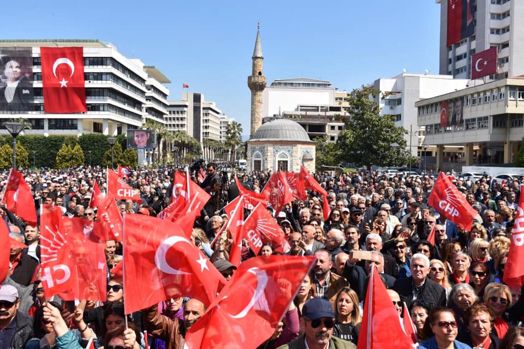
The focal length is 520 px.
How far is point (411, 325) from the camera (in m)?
4.48
